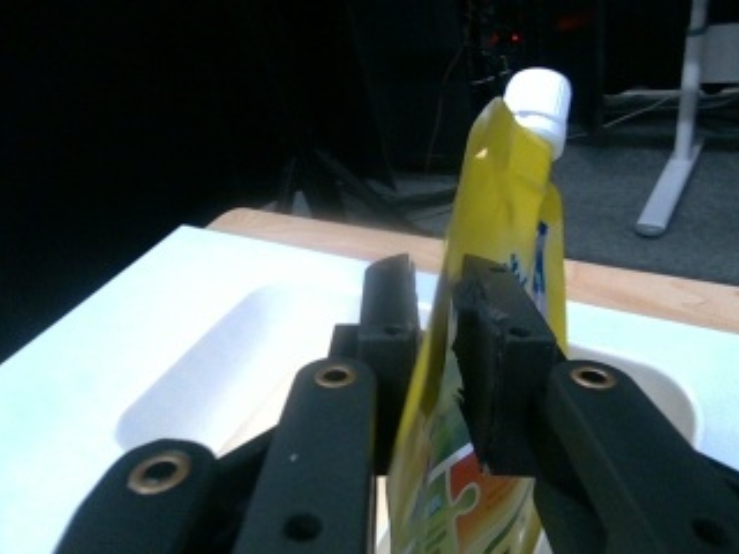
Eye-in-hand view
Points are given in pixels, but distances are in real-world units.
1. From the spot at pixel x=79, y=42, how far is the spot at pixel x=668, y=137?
164.1 cm
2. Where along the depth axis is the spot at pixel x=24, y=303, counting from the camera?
99.5 cm
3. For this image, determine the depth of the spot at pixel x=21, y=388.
43.8 cm
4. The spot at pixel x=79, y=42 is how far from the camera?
102.0 cm
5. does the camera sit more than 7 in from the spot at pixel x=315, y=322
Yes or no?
yes
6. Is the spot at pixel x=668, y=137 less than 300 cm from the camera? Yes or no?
yes
